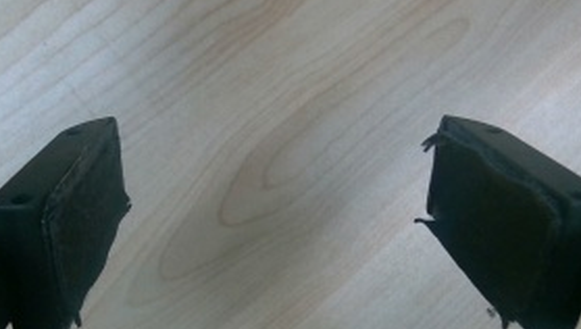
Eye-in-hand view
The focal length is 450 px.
If you measured from the camera, would the surface at (38, 296) or the surface at (544, 150) be closer?
=> The surface at (38, 296).
Which of these two is further from the camera: the surface at (44, 121), the surface at (532, 302)?
=> The surface at (44, 121).
Let me know the depth of the surface at (419, 44). (in cm)
=> ~18.2 centimetres.
Give the depth of the surface at (327, 30) relative to the camera. (in cm)
=> ~17.8 centimetres.
distance the surface at (327, 30) and the surface at (38, 296)
(in cm)
=> ~14.2 centimetres.
What's the distance to the surface at (188, 36) from the camera position? (in cm)
=> ~17.2 centimetres.
Measure the surface at (544, 150) to the surface at (44, 121), straight line. (in cm)
=> ~19.2 centimetres.
